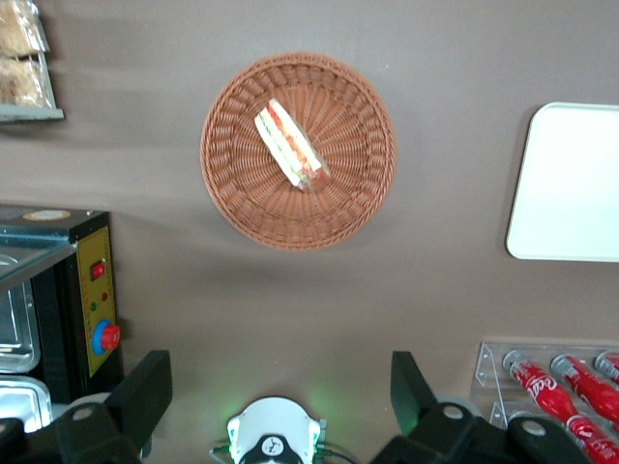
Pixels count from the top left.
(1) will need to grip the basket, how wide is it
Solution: 11.4 inches
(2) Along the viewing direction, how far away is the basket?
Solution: 23.1 inches
